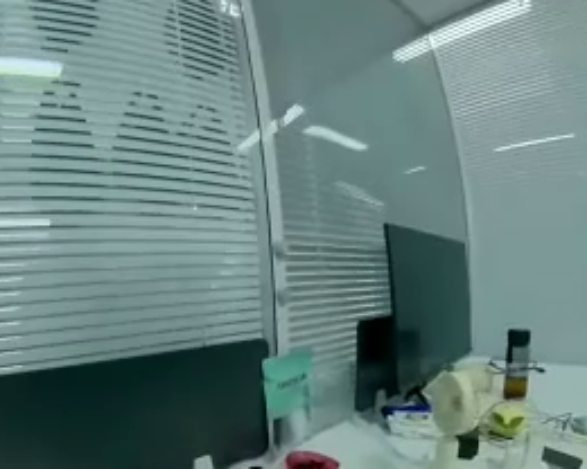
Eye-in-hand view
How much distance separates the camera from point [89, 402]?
Roughly 383 mm.
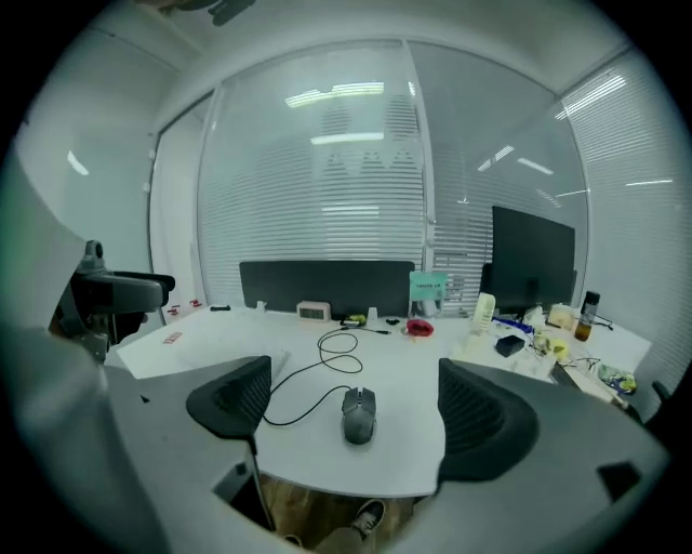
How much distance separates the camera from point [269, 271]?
Roughly 732 mm.
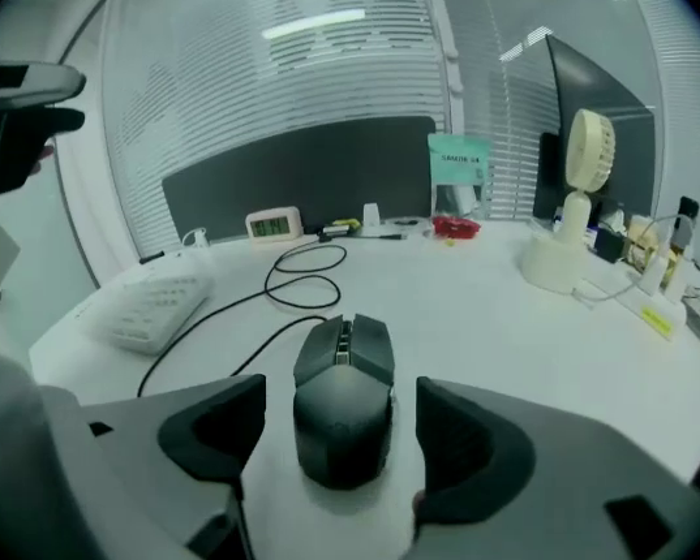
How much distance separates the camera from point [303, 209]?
Roughly 496 mm.
